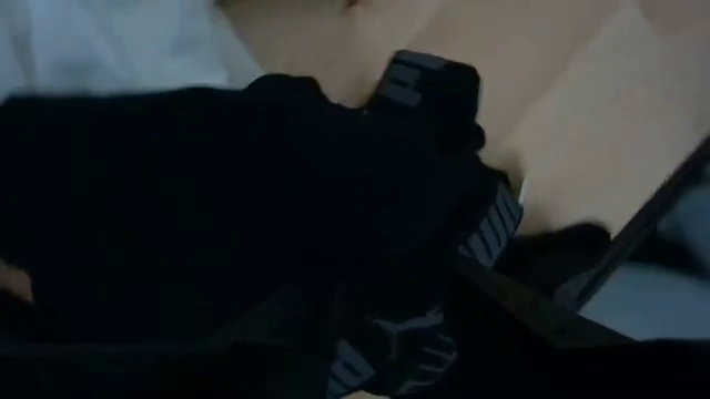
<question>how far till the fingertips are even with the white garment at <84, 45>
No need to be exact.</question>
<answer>4 centimetres</answer>
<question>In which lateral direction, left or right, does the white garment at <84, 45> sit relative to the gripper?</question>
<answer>left</answer>
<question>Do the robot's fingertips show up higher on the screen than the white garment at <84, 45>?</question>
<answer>no</answer>
